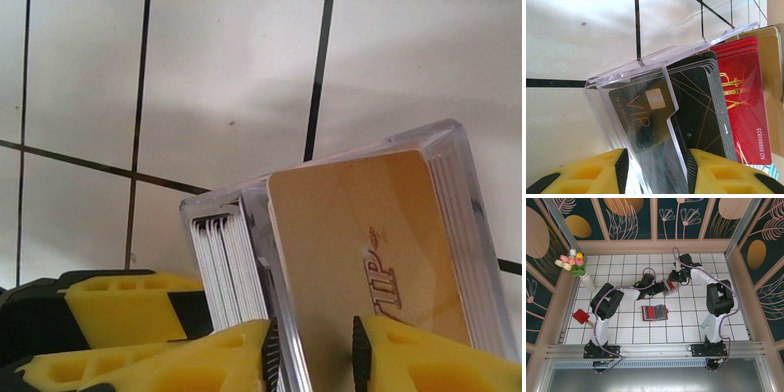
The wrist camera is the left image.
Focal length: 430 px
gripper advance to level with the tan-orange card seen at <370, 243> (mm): 21
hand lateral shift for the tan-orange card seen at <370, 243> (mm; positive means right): +14
